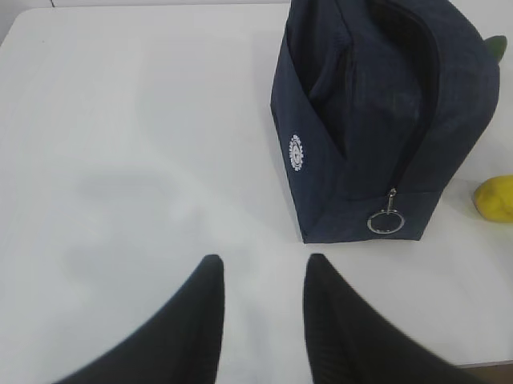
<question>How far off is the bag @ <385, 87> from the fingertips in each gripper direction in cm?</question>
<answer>8.1 to the right, then 3.6 up, then 16.1 forward</answer>
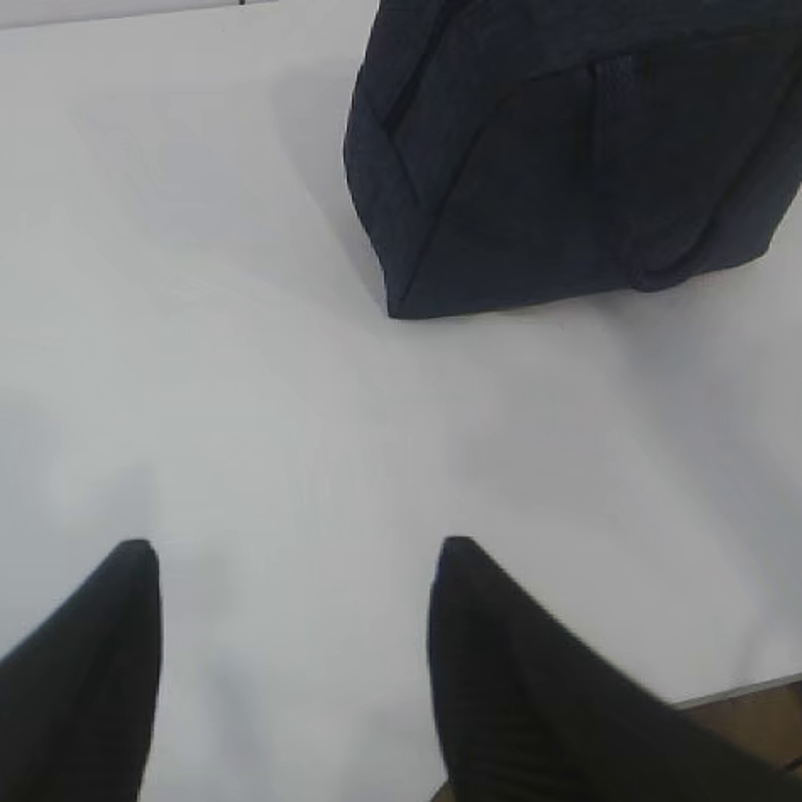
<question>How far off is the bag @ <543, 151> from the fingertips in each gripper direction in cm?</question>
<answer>9.2 to the right, then 4.1 up, then 21.2 forward</answer>
